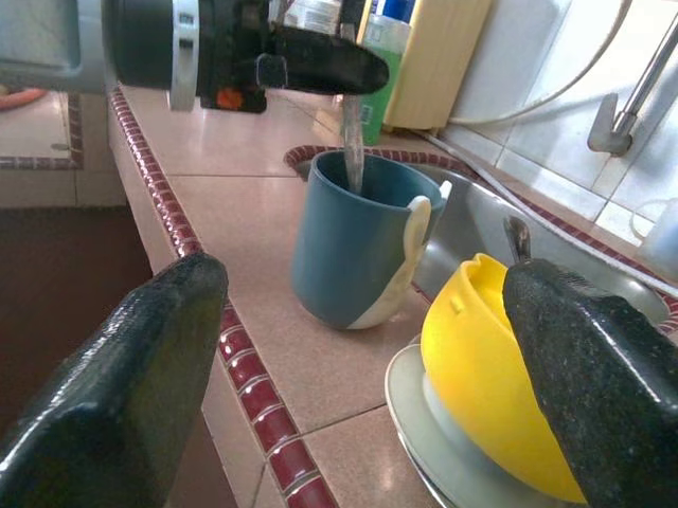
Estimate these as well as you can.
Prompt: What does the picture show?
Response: A gripper's dark fingers frame a tiled kitchen counter by a sink, where a second gripper reaches over a blue cup near a yellow bowl stacked on plates.

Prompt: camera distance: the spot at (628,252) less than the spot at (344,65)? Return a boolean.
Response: False

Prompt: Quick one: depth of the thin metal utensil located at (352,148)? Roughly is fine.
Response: 27 centimeters from the camera.

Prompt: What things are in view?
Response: A blue cup, a yellow bowl, pale plates, a metal sink, a green bottle, a faucet spout and parts of robot grippers are in view.

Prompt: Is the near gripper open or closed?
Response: It is open.

